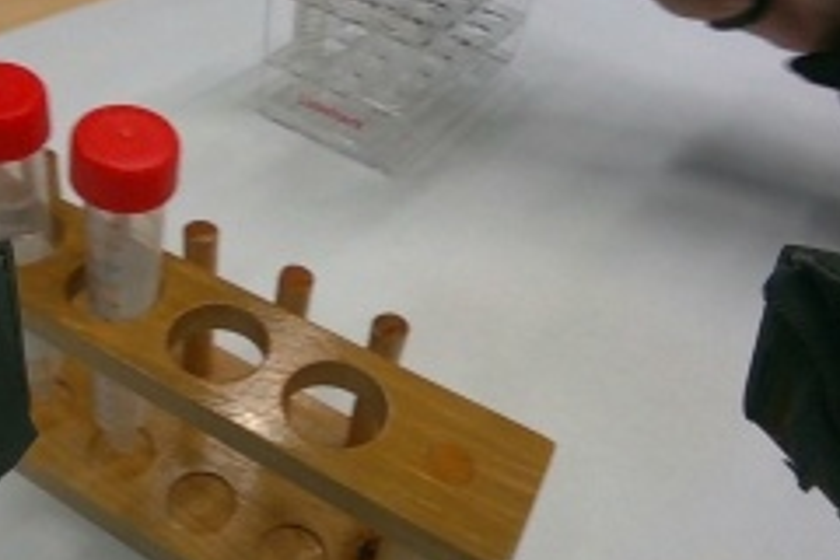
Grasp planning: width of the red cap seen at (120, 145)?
about 20 mm
